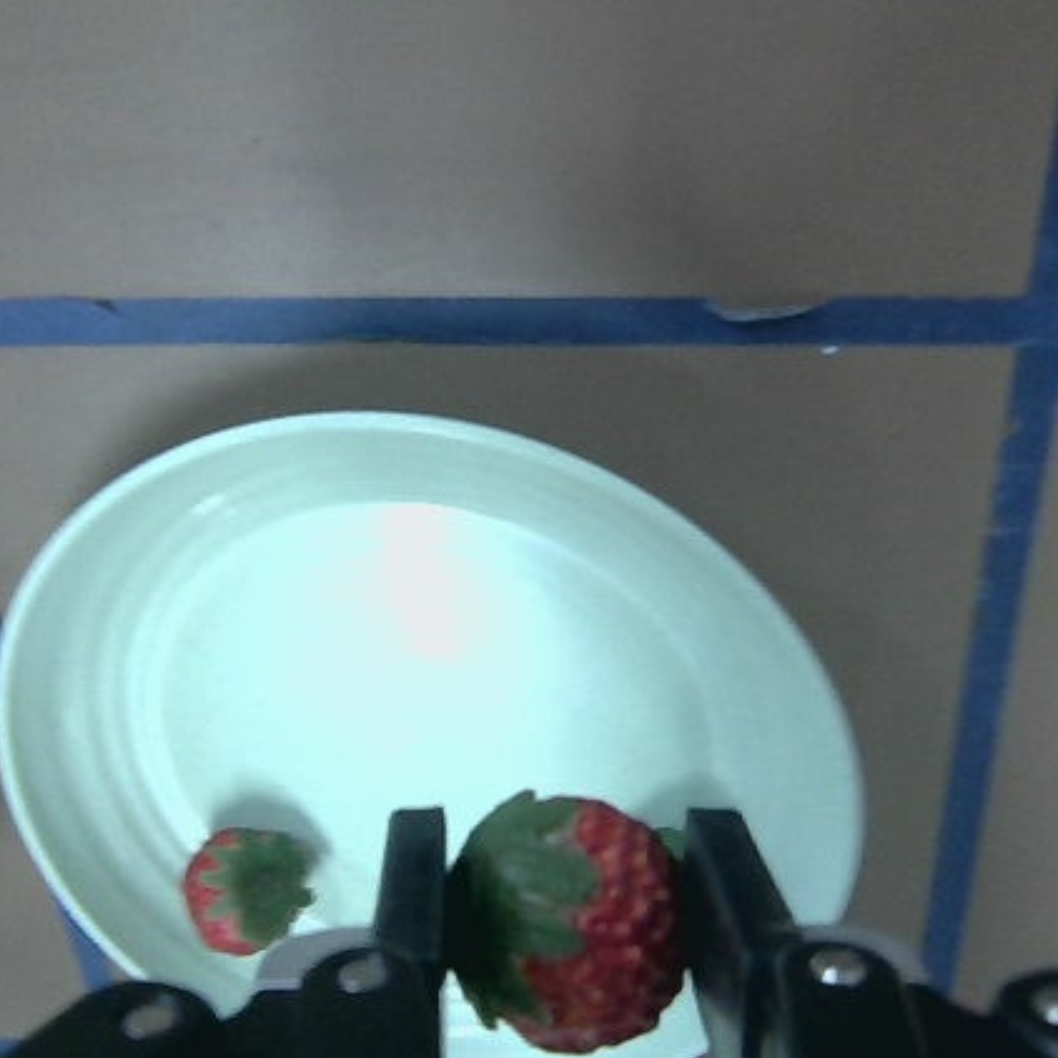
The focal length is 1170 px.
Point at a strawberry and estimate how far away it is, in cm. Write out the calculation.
Position in the image: (562, 883)
Edge pixels: (565, 798), (565, 1051)
Size in pixels = 1051 − 798 = 253 px
Physical size ≈ 3.0 cm
Depth = focal length × physical size ÷ size in pixels = 1170 × 3.0 ÷ 253 = 13.9 cm
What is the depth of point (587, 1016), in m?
0.137
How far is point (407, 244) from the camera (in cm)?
23.0
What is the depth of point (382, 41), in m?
0.212
